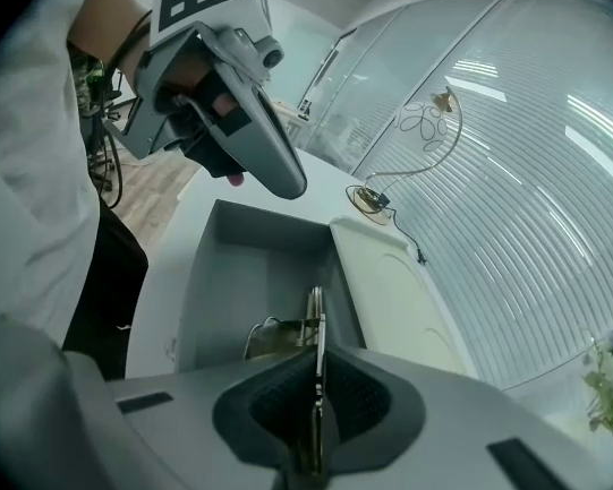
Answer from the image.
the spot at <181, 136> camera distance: 115mm
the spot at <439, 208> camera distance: 464mm
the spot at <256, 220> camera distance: 166mm
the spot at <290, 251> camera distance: 208mm
